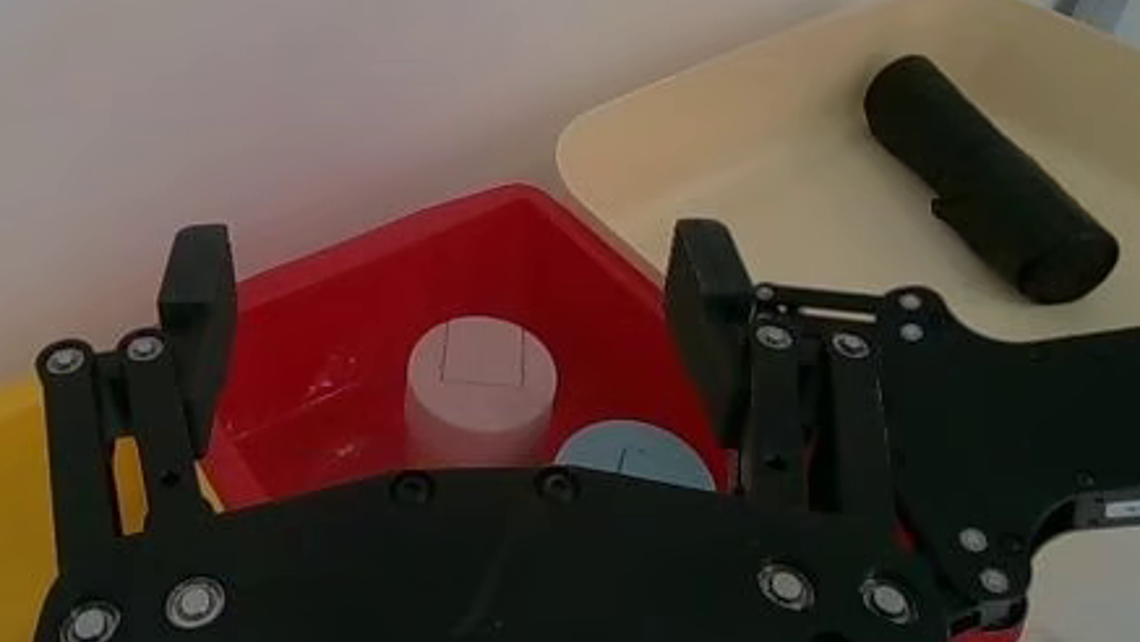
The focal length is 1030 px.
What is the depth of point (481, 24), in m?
0.474
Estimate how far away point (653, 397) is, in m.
0.403
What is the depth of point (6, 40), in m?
0.350
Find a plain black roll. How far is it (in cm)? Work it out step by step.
Location: (984, 178)
Endpoints: (946, 222), (1021, 146)
Apparent span = sqrt((1021 - 946)**2 + (222 - 146)**2) = 107 px
Actual span ~ 5.5 cm
Distance from the camera = focal length * actual span / apparent span = 1030 * 5.5 / 107 = 52.9 cm
